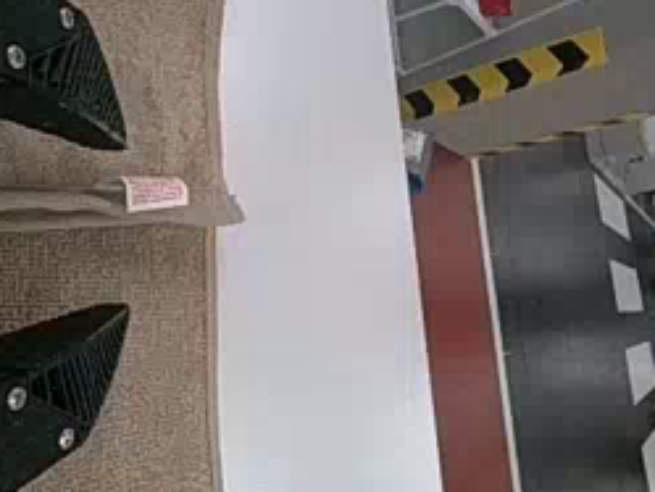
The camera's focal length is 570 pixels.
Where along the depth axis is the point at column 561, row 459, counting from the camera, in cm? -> 353.8
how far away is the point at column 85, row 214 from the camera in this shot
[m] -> 0.204
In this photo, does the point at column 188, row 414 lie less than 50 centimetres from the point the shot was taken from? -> yes
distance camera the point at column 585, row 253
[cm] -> 520.1
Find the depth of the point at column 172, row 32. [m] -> 0.264
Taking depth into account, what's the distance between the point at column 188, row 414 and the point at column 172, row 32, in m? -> 0.173
